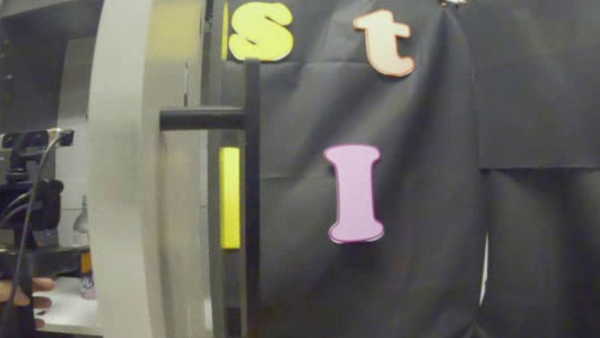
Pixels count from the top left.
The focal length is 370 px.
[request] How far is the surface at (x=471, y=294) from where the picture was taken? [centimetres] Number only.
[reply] 112.2
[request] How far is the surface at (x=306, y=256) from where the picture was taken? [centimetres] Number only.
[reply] 100.3
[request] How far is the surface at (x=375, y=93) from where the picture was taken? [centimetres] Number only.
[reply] 118.3
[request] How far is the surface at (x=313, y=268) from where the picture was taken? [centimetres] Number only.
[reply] 100.0
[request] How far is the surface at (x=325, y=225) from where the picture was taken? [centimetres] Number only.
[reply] 103.6
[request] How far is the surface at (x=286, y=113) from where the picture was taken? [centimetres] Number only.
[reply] 108.4
